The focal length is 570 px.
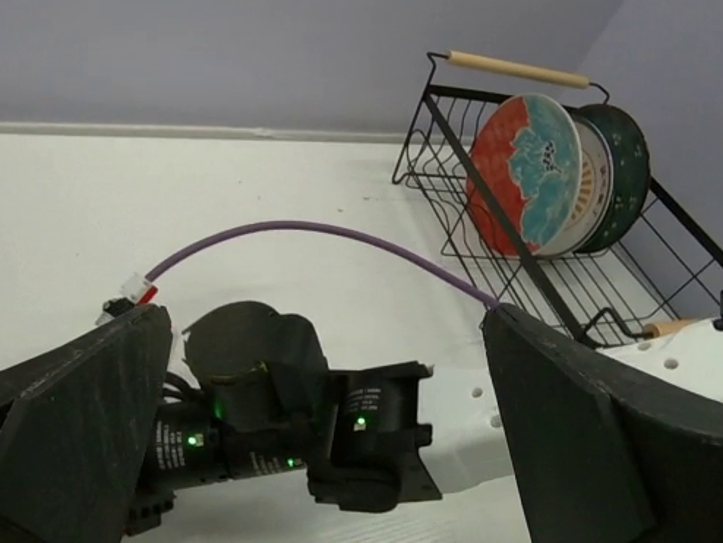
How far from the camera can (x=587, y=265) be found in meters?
0.85

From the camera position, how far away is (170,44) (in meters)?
0.70

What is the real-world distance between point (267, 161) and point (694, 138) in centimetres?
62.4

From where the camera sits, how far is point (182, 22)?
68.0cm

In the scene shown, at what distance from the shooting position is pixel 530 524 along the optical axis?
0.393 feet

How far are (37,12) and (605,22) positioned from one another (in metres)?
0.86

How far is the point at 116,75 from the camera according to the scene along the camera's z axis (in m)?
0.70

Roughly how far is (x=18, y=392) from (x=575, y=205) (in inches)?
25.48

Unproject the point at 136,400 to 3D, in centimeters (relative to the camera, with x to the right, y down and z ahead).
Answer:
(-5.0, 2.9, 12.7)

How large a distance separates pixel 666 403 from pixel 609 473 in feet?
0.04

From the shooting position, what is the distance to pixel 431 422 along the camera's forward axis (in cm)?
32.4

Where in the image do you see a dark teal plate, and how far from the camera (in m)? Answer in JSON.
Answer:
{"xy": [627, 167], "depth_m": 0.684}

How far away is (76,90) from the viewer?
0.69m

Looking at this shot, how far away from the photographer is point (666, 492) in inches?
2.71

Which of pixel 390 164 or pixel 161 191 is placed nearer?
pixel 161 191

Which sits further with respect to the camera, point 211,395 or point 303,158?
point 303,158

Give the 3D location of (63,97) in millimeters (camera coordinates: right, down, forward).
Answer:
(-371, -216, 692)
